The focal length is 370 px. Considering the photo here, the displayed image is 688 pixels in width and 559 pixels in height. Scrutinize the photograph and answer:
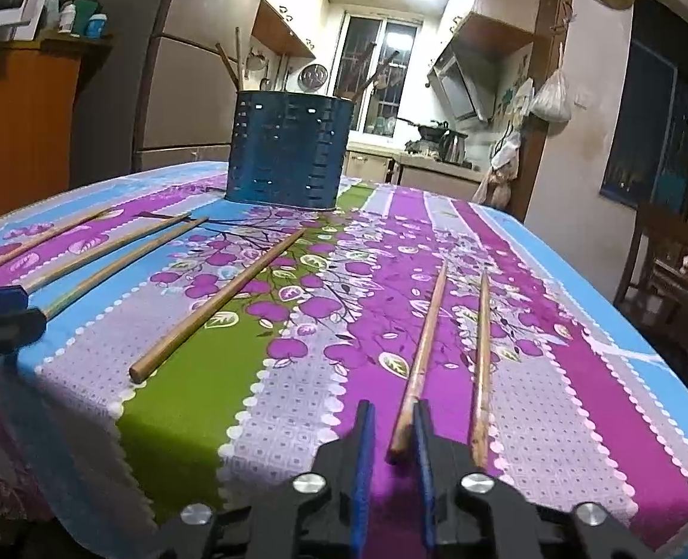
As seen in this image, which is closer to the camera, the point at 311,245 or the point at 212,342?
the point at 212,342

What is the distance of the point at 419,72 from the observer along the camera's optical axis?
327.8 cm

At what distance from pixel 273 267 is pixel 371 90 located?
3729 millimetres

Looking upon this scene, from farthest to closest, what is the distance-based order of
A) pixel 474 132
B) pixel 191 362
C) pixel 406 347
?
pixel 474 132 → pixel 406 347 → pixel 191 362

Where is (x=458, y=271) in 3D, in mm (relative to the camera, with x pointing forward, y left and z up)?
(313, -100, 8)

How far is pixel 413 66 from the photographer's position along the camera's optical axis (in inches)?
128.88

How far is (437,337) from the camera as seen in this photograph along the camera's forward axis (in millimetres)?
198

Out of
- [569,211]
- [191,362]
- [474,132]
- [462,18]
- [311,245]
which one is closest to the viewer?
[191,362]

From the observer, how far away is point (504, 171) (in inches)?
59.73

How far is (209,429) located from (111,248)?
0.213 meters

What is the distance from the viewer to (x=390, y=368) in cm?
16.5

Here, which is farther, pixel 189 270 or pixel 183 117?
pixel 183 117

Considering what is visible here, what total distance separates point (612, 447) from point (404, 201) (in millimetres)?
540

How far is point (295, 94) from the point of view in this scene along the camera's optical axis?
389 mm

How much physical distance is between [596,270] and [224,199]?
1.799m

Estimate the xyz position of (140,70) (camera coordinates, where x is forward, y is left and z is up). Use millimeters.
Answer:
(832, 617, 628)

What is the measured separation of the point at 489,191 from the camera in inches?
62.89

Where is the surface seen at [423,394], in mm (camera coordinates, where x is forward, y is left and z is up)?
(149, -34, -49)

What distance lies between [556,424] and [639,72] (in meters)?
2.113

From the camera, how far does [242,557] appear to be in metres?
0.058

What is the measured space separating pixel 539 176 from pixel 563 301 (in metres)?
1.393

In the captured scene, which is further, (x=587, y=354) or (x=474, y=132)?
(x=474, y=132)

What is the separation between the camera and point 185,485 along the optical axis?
0.355 ft
